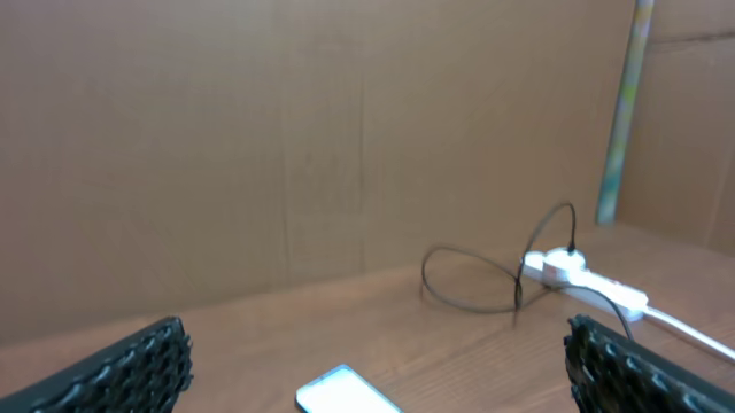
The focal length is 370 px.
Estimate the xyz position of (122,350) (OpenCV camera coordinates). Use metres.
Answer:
(-0.049, 0.029, 0.074)

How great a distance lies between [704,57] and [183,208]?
1.088m

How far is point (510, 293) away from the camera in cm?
64.6

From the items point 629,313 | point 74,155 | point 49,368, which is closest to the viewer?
point 49,368

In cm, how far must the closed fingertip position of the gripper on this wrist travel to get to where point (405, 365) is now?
41.4

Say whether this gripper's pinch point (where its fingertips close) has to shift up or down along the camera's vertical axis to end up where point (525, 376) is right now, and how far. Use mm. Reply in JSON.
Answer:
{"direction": "down", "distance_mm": 171}

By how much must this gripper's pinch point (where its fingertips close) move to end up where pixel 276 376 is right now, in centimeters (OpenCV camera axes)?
(-11.2, 17.5, 36.1)

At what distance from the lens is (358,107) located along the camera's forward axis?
0.652 metres

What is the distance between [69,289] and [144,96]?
31.0 cm

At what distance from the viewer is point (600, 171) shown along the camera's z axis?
37.25 inches

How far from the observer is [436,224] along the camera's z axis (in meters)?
0.784

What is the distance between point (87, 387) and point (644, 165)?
115.6cm

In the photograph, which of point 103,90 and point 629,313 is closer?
point 103,90

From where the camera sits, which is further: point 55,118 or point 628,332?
point 628,332

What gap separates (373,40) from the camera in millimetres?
632

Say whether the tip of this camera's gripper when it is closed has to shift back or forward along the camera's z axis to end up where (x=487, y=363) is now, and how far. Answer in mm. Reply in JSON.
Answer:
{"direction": "forward", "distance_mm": 379}

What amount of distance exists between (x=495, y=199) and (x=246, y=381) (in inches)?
24.39

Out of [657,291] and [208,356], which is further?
[657,291]

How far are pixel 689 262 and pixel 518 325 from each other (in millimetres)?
482

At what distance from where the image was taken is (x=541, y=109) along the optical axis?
32.20 inches

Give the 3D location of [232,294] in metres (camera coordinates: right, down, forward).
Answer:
(-0.237, 0.152, 0.649)

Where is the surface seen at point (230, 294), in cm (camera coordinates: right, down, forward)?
(-24.0, 15.2, 64.8)

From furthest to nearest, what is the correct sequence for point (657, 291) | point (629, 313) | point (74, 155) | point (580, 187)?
point (580, 187)
point (657, 291)
point (629, 313)
point (74, 155)

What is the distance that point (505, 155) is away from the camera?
0.812m

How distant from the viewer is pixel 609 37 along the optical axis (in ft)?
2.761

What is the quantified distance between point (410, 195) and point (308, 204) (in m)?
0.206

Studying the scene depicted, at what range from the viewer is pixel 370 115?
0.665 metres
